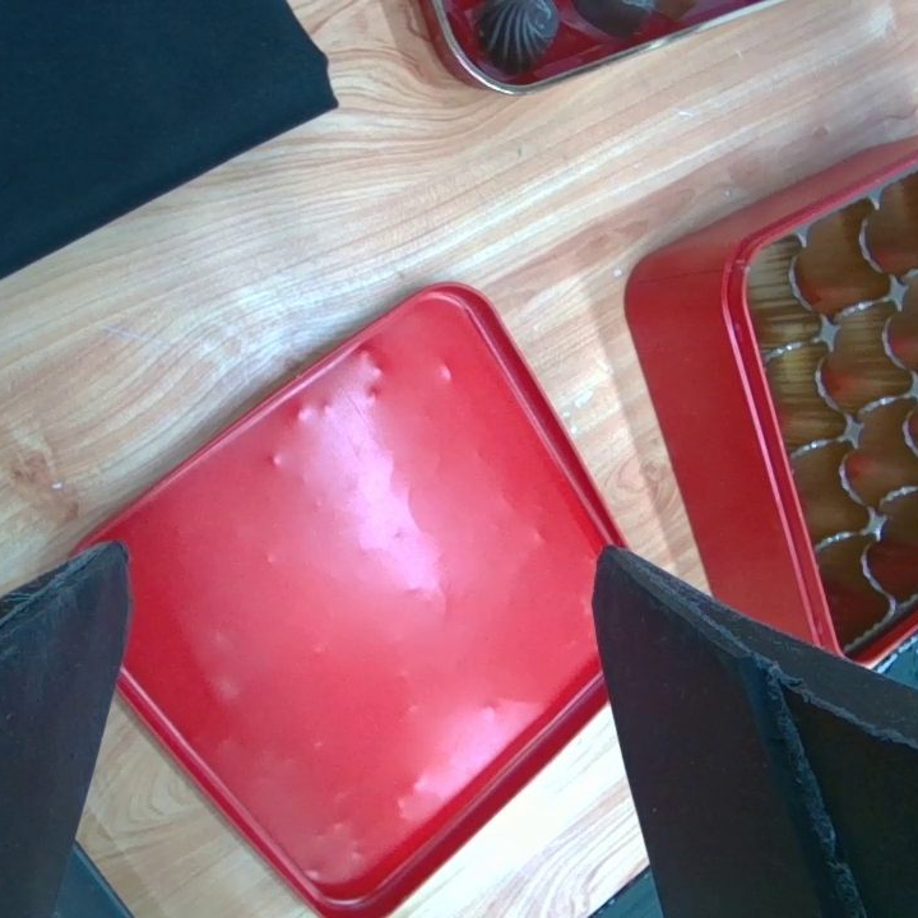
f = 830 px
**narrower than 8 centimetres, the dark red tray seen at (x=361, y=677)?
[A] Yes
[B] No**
B

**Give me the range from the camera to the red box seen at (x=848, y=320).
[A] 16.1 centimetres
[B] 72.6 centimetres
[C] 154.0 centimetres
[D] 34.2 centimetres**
D

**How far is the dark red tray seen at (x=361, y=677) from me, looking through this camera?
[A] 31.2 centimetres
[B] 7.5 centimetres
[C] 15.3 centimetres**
A

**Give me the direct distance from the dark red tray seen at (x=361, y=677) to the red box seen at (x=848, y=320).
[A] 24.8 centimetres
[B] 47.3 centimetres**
A

